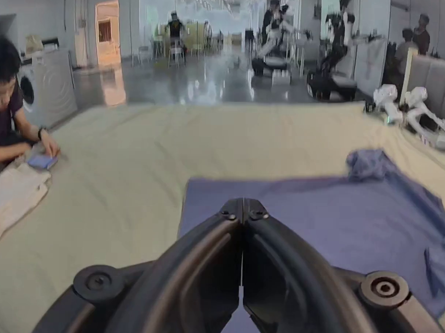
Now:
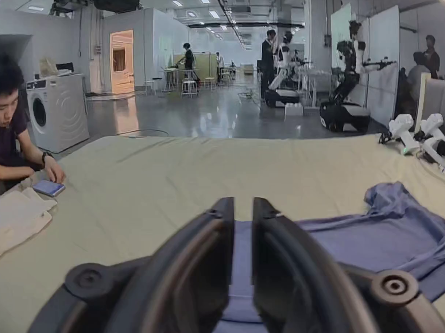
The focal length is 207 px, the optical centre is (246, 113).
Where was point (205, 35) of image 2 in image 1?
[193, 4]
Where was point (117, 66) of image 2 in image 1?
[103, 38]
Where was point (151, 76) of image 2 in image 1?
[137, 47]
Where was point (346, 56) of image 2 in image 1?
[335, 28]
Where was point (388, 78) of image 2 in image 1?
[376, 52]
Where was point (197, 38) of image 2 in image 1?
[185, 7]
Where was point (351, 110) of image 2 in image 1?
[338, 81]
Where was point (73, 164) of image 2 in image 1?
[64, 136]
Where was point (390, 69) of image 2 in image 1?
[378, 43]
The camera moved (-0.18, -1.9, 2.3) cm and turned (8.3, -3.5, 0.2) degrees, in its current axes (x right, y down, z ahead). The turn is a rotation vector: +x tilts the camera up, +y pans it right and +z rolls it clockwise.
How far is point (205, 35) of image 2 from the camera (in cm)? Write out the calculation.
Same point in image 1: (193, 4)
Lens distortion: too large to triangulate
Depth by eye ≈ 690.6 cm
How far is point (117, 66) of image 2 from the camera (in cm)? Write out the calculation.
Same point in image 1: (103, 38)
Lens distortion: too large to triangulate
Depth by eye ≈ 641.6 cm
